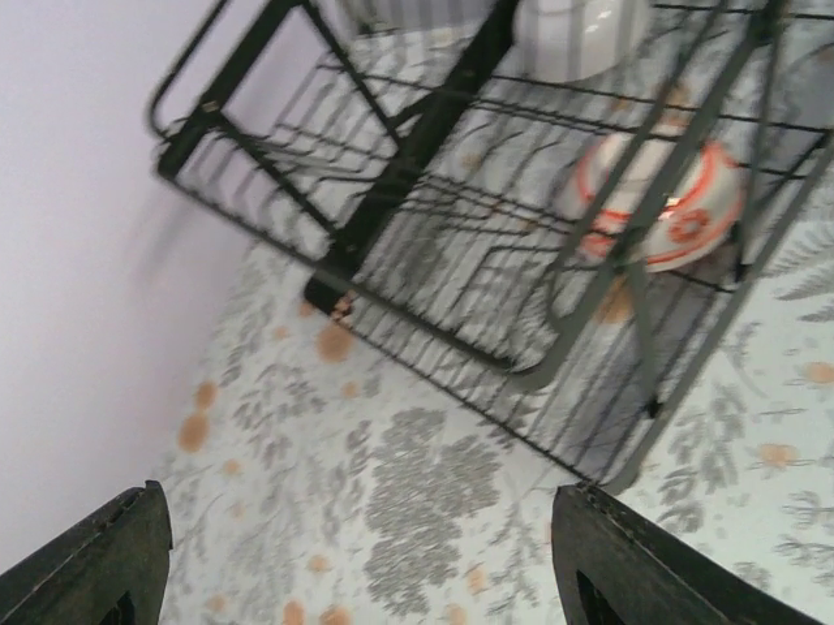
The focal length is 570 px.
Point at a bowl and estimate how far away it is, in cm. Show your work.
Pixel: (577, 35)
Opposite edges: (515, 41), (640, 41)
Span in pixels = 640 - 515 = 125 px
Actual span ≈ 9.9 cm
Distance = focal length * actual span / span in pixels = 570 * 9.9 / 125 = 45.1 cm
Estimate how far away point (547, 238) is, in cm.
46.2
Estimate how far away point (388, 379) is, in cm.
48.6
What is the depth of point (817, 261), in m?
0.36
